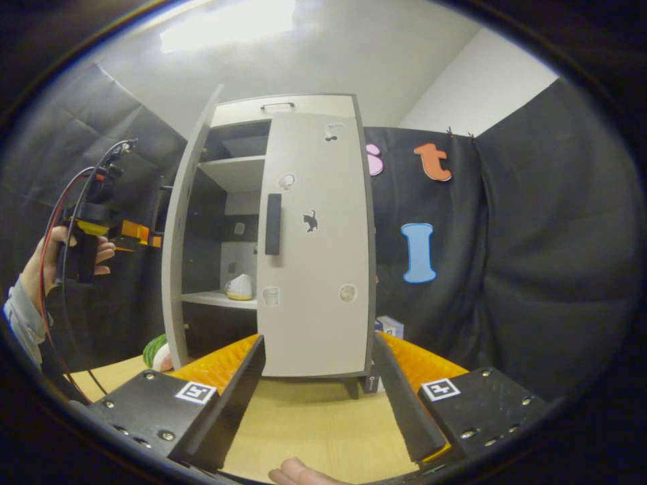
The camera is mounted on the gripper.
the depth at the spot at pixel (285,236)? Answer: Approximately 449 mm
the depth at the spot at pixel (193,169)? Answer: Approximately 552 mm
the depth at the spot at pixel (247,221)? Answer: Approximately 845 mm
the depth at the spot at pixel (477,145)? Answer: Approximately 952 mm
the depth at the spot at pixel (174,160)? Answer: Approximately 1165 mm
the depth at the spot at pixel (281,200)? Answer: Approximately 432 mm
